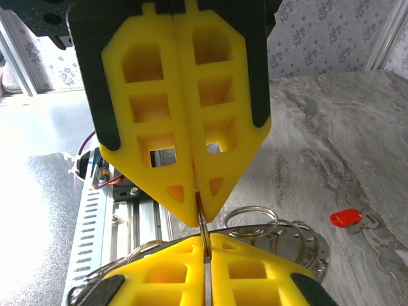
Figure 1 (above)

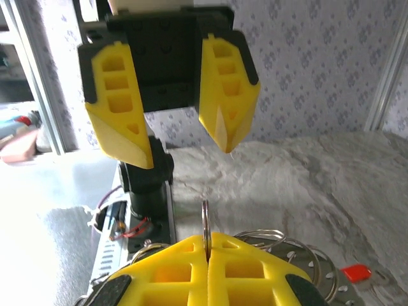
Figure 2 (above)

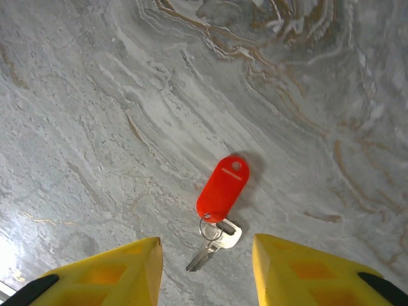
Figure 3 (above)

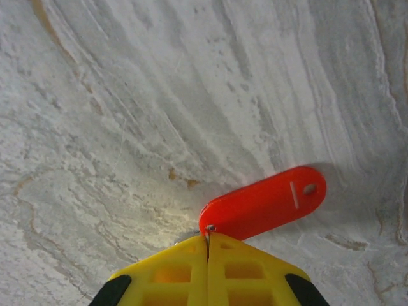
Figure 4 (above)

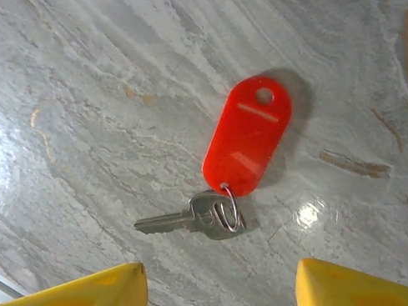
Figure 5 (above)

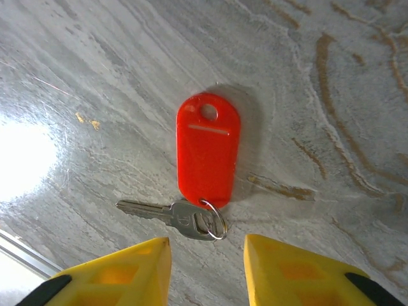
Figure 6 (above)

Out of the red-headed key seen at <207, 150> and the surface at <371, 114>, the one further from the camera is the red-headed key seen at <207, 150>.
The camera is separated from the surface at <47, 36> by 8.6 cm.
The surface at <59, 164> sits 12.7 cm from the camera.
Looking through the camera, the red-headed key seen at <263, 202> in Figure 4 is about 9.1 cm away.
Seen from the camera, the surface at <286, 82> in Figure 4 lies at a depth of 7.2 cm.
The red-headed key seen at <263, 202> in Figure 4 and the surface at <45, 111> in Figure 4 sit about 7.6 cm from each other.
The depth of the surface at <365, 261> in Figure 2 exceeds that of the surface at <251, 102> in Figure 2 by 25.3 cm.
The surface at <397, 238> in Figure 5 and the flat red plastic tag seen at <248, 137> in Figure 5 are 6.8 cm apart.
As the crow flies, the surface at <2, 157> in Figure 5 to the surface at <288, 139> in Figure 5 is 13.5 cm.
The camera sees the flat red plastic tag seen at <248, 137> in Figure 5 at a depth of 11.3 cm.
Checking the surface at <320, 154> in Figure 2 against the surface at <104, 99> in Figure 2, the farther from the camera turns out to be the surface at <320, 154> in Figure 2.
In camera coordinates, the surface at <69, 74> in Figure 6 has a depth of 9.2 cm.
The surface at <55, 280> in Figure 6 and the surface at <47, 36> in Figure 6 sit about 7.9 cm from each other.
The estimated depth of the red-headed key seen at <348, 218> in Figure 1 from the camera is 35.3 cm.
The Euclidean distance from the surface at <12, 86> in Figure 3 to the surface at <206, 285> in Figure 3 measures 20.2 cm.
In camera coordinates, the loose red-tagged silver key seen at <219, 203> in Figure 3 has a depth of 16.4 cm.
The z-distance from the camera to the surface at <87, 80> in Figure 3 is 16.7 cm.
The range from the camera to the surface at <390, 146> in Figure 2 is 71.7 cm.
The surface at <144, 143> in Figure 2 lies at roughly 11.1 cm from the camera.
